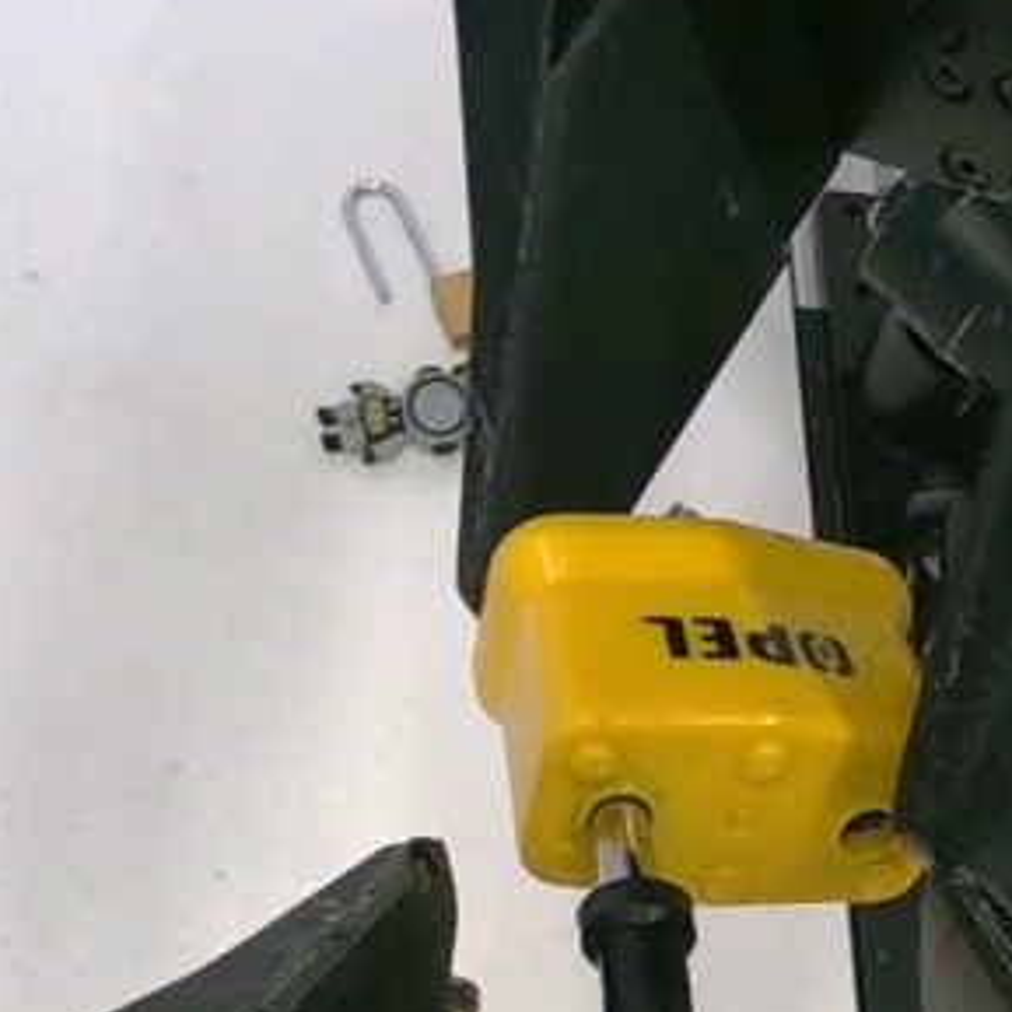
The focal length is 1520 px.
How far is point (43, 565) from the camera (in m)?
0.499
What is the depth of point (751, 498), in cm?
57.0
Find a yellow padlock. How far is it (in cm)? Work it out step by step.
Pixel: (691, 663)
Opposite edges: (698, 520), (698, 898)
Size in pixels = 898 - 520 = 378 px
Actual size ~ 4.1 cm
Depth = focal length * actual size / size in pixels = 1520 * 4.1 / 378 = 16.5 cm
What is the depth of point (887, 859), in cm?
15.8
